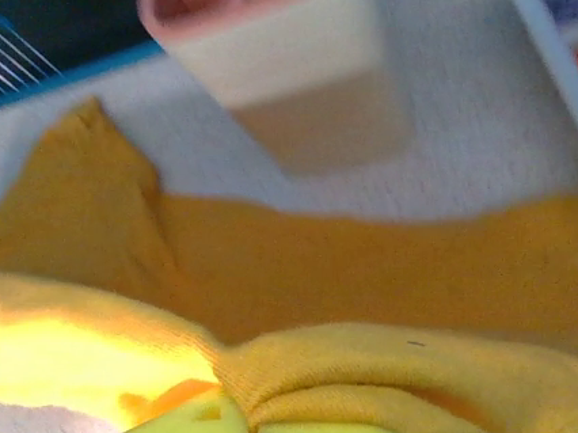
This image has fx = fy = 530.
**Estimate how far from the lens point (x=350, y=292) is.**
15.9in

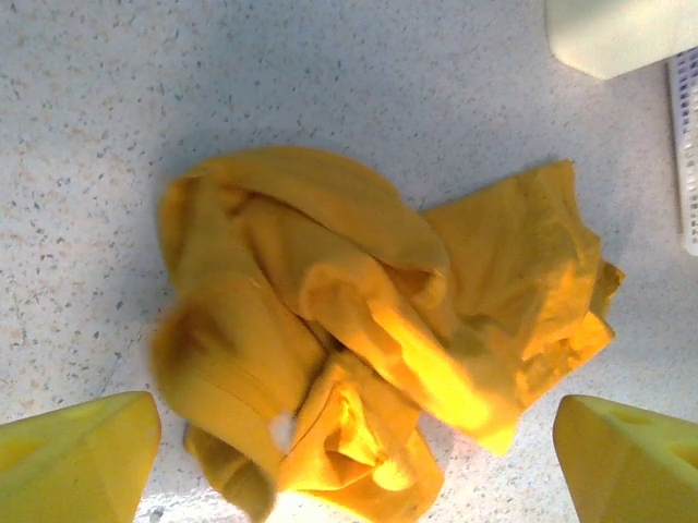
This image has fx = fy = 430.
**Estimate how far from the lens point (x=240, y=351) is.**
7.7in

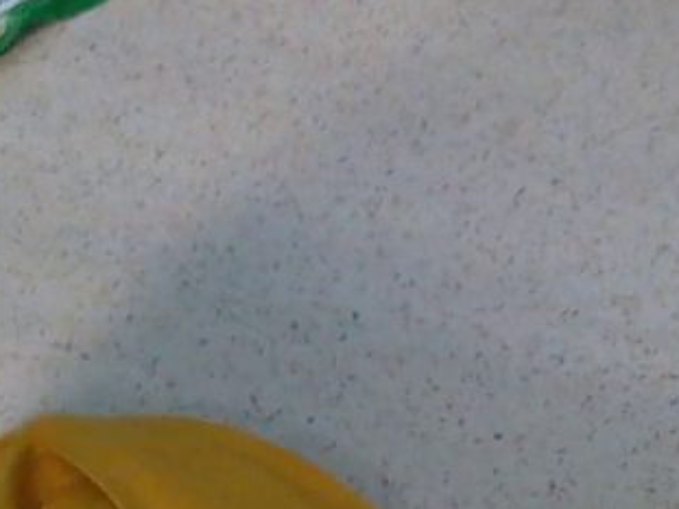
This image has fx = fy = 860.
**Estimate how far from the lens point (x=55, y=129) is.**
17.5in

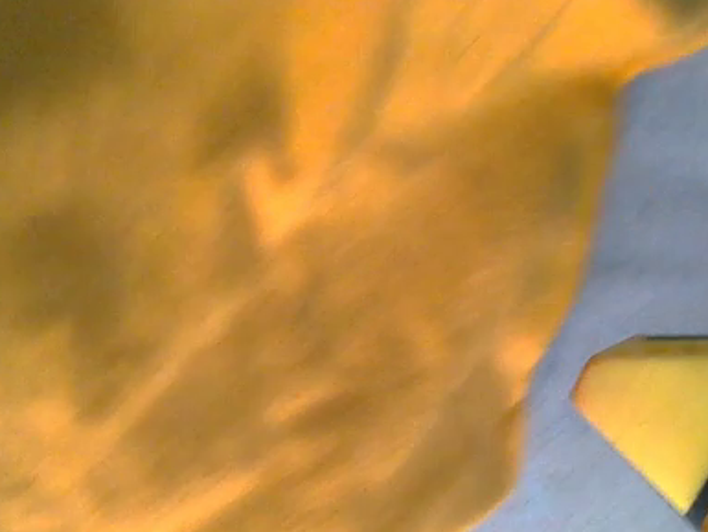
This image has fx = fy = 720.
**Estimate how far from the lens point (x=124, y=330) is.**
4.7in

